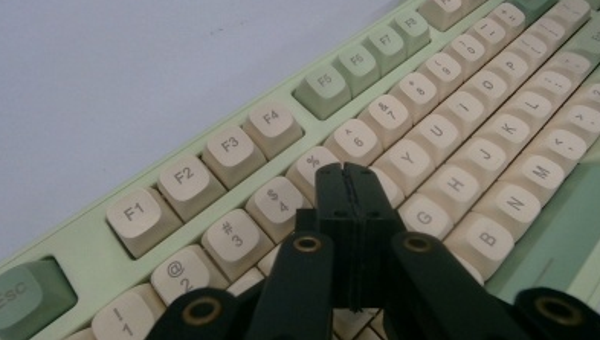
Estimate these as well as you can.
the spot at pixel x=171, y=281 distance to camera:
3.9 inches
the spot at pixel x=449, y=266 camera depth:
2.4 inches
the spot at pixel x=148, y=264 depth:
4.2 inches
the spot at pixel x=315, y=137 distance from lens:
5.2 inches
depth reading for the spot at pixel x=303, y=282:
2.4 inches
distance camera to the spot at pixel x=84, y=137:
6.8 inches
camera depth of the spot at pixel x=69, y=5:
9.1 inches
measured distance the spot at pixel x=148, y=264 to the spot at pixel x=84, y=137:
4.0 inches
